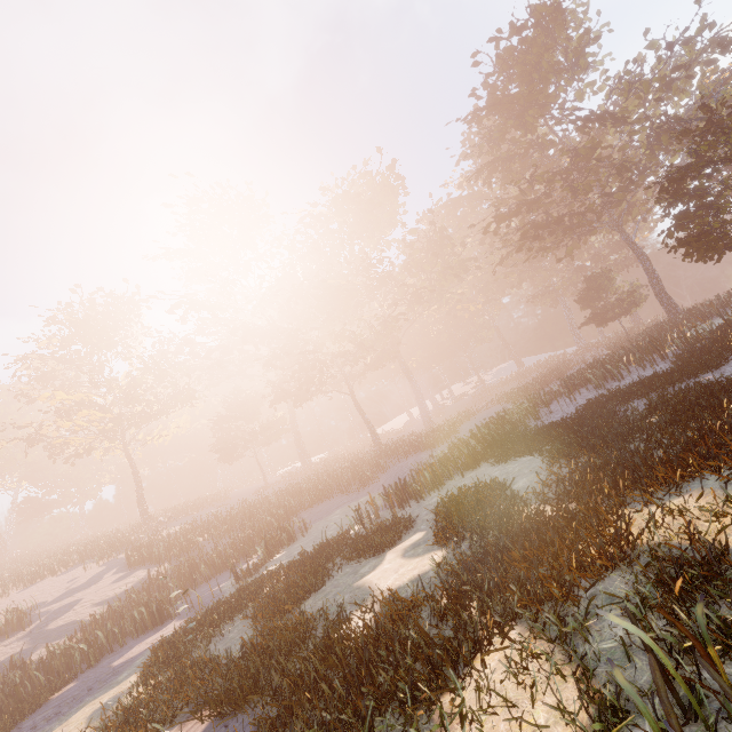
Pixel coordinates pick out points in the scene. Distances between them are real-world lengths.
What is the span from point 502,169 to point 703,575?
36.3 meters

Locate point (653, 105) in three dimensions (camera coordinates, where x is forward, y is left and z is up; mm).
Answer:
(25234, -19833, 17940)

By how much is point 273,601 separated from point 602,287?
38.5 m

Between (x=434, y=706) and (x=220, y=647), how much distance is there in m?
8.22

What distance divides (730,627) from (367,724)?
385cm

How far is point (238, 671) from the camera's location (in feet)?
25.9

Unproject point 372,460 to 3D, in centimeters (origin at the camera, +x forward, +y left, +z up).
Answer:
(3291, -57, -848)

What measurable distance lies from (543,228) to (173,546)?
117 ft

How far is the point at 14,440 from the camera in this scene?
115 ft

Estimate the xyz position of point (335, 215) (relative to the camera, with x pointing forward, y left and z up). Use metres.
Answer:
(46.22, 3.83, 18.99)

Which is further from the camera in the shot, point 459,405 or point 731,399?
point 459,405

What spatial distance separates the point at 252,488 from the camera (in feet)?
168

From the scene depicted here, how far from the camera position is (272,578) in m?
13.4

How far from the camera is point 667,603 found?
390cm

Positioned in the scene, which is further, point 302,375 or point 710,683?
point 302,375

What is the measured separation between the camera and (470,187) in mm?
49812

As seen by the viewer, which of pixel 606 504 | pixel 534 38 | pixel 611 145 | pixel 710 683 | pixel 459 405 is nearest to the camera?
pixel 710 683

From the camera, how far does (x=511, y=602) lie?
520 cm

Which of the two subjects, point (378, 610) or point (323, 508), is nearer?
point (378, 610)

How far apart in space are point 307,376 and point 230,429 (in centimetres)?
1828

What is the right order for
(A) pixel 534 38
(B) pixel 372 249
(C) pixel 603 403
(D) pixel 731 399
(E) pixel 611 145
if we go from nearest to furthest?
(D) pixel 731 399
(C) pixel 603 403
(E) pixel 611 145
(A) pixel 534 38
(B) pixel 372 249

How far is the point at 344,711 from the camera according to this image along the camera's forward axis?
4719 millimetres

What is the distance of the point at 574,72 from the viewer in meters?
27.4
